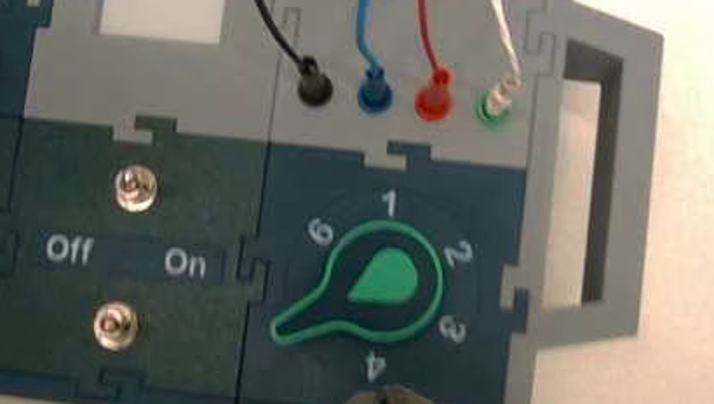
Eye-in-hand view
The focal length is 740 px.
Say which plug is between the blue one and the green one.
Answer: The red plug is between the blue plug and the green plug.
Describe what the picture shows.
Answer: A grey and dark blue panel with a numbered rotary dial, two metal switches and four coloured wires plugged in along the top.
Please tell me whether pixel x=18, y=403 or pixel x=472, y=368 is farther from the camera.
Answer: Pixel x=18, y=403
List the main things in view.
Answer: Dial, coloured wires, plugs, metal switches, grey handle
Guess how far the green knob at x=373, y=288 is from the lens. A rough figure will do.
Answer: 25 cm
